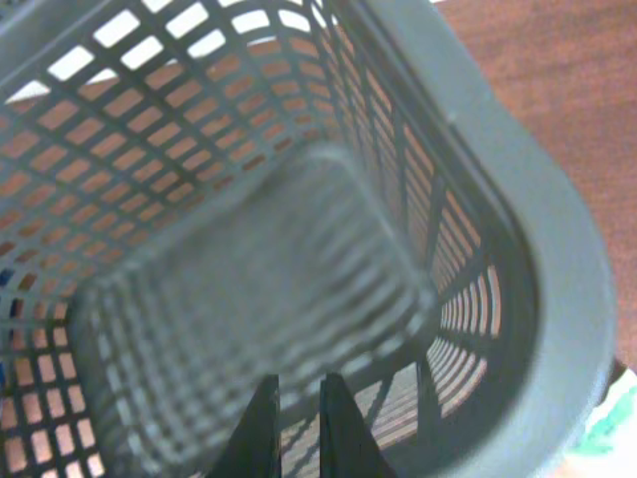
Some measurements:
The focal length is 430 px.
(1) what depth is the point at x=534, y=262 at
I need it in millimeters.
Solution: Looks like 127 millimeters.
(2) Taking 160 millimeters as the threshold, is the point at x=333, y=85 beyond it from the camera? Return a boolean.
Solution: true
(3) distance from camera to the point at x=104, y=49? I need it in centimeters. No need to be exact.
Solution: Approximately 27 centimeters.
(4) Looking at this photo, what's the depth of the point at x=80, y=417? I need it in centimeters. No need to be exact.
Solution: 41 centimeters or so.
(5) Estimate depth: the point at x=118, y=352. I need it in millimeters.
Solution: It's 448 millimeters away.
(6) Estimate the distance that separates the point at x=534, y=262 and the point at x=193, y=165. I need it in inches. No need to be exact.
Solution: About 13 inches apart.
